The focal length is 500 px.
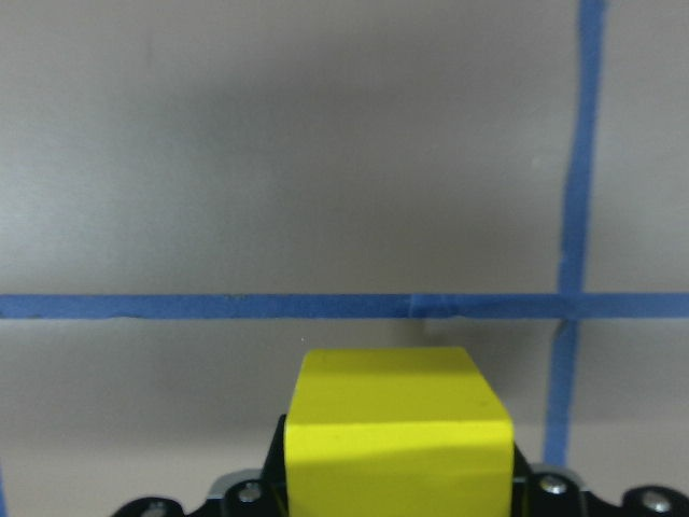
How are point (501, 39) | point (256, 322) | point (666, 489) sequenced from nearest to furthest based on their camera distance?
point (666, 489), point (501, 39), point (256, 322)

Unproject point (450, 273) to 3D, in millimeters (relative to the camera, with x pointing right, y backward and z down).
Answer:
(39, -190, 5)

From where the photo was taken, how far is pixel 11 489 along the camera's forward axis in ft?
0.704

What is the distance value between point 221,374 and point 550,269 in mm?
135

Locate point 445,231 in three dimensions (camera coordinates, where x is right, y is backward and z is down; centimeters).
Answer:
(3.7, -18.7, -1.1)

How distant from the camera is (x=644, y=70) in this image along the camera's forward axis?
174 millimetres

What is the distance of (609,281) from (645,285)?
13 millimetres

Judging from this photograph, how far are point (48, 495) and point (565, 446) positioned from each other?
0.219m

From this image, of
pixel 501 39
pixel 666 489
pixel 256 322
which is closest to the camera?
pixel 666 489

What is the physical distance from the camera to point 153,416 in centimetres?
20.6

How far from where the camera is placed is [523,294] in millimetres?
190

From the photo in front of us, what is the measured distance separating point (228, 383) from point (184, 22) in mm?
138

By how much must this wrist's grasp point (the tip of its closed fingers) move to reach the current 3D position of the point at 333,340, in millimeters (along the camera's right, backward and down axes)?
(-18, -37, -26)

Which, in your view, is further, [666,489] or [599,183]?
[599,183]

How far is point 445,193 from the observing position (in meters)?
0.185

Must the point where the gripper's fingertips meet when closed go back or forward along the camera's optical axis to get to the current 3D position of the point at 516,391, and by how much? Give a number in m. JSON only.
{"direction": "forward", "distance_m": 0.037}

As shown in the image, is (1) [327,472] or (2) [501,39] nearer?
(1) [327,472]

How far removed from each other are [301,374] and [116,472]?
0.127m

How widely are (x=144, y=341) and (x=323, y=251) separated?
8.1 centimetres

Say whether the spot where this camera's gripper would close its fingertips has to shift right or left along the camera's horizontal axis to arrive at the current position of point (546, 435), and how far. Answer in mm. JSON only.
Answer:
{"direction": "right", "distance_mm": 67}

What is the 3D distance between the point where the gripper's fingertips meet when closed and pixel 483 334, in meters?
0.060

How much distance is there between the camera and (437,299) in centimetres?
19.2

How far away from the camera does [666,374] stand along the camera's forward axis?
19.3 centimetres

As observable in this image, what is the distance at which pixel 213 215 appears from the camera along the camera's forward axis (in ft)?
0.625

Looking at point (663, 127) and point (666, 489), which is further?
point (663, 127)

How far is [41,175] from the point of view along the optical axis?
0.624 feet

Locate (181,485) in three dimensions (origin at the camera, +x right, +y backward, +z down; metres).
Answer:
(-0.070, -0.211, 0.095)
